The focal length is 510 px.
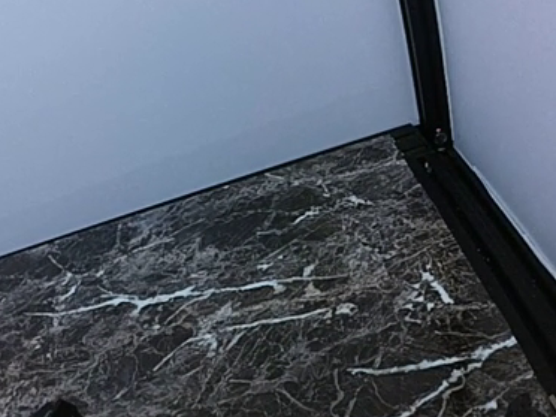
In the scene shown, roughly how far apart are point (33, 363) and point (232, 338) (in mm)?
198

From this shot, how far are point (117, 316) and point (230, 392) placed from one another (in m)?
0.150

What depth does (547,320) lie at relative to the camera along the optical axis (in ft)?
1.099

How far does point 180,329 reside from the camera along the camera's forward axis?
415 millimetres

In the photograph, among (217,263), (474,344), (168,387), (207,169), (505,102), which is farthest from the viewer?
(207,169)

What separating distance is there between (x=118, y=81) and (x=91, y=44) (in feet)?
0.164

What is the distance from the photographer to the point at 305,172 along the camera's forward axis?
538 millimetres

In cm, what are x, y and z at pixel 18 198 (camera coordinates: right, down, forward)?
(-31.7, -1.0, 57.3)

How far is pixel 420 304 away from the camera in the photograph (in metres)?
0.366

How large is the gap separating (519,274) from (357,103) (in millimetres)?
275

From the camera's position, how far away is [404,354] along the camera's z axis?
0.338m

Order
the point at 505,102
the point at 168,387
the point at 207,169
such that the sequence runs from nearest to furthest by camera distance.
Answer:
the point at 168,387, the point at 505,102, the point at 207,169

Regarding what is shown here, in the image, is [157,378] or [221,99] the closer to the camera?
[157,378]

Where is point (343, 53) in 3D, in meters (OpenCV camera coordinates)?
(0.070, -0.166, 0.529)

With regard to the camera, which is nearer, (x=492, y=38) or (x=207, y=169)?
(x=492, y=38)

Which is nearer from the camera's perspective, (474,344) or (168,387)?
(474,344)

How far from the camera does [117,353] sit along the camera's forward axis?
412mm

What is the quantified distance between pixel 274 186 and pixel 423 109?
191 mm

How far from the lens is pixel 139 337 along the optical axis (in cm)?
42.0

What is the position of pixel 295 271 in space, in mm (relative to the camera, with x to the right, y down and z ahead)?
(14, 53, 433)

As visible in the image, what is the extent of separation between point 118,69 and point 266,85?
0.159 m

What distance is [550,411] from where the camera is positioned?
0.885 ft

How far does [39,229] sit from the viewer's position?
0.603 metres
